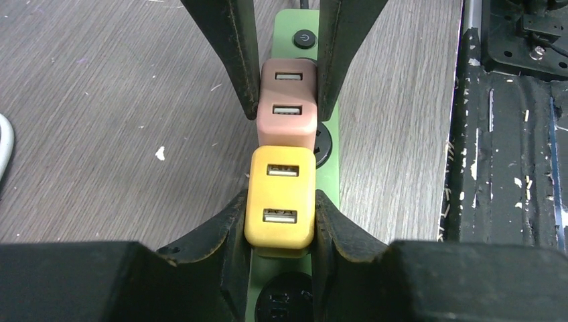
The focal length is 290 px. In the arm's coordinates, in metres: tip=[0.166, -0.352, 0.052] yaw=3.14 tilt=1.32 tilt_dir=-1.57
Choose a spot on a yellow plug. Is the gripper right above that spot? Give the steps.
Yellow plug: pixel (280, 202)
Where the gripper would land: (279, 197)
Gap right in the picture ~ 0.002 m
Gap up in the picture ~ -0.015 m
Picture right, in the arm's axes = (cos(yaw), sin(yaw)) = (cos(3.14), sin(3.14)) = (-1.000, 0.002)
Picture up, in the arm's axes = (-sin(yaw), cos(yaw)) = (-0.002, -1.000)
Move = gap right * picture right + gap up * picture up = 0.002 * (-1.000, 0.002) + (-0.015) * (-0.002, -1.000) = (-0.002, 0.015) m
Goal = tip + move = (0.166, -0.352) + (-0.002, 0.015) = (0.164, -0.337) m
Distance to move = sqrt((-0.002)**2 + 0.015**2) = 0.015 m
Lined up (within 0.02 m)? 0.015 < 0.02, so yes
